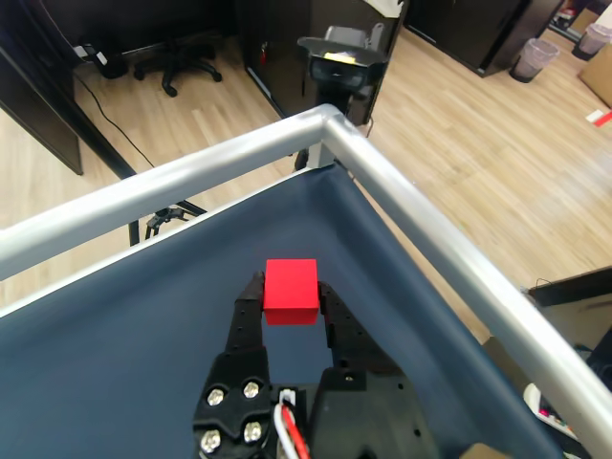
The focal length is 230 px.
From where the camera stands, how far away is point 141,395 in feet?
0.815

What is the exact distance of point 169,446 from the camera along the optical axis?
23.3 cm

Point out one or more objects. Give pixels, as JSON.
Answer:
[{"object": "red cube", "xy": [292, 290]}, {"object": "wooden floor", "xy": [459, 115]}]

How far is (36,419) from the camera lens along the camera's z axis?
227 millimetres

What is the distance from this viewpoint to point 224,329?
0.285 meters

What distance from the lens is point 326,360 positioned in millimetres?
275

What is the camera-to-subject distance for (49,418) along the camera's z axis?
0.753 ft

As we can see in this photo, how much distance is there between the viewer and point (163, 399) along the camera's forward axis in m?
0.248
